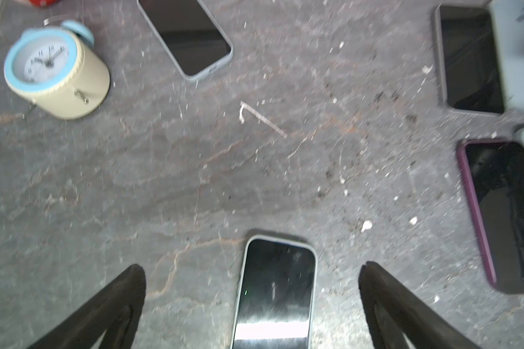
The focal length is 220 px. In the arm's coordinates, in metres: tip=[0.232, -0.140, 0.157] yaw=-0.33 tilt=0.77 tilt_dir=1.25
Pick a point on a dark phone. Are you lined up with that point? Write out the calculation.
Dark phone: at (272, 327)
Where the gripper would land, going straight down: (251, 249)
Gap right in the image ≈ 0.020 m
Gap up in the image ≈ -0.067 m
Image right, in the arm's axes = (cos(yaw), sin(yaw)) = (cos(-0.33), sin(-0.33)) = (0.946, -0.324)
Image up, in the arm's axes = (-sin(yaw), cos(yaw)) = (0.324, 0.946)
Move = gap right × image right + gap up × image up = 0.020 × (0.946, -0.324) + (-0.067) × (0.324, 0.946) = (-0.003, -0.070) m
New position = tip + move = (0.232, -0.140) + (-0.003, -0.070) = (0.229, -0.210) m
Distance to move = √((-0.003)² + (-0.070)²) = 0.070 m
Lined up (within 0.02 m)? 0.070 ≥ 0.02, so no
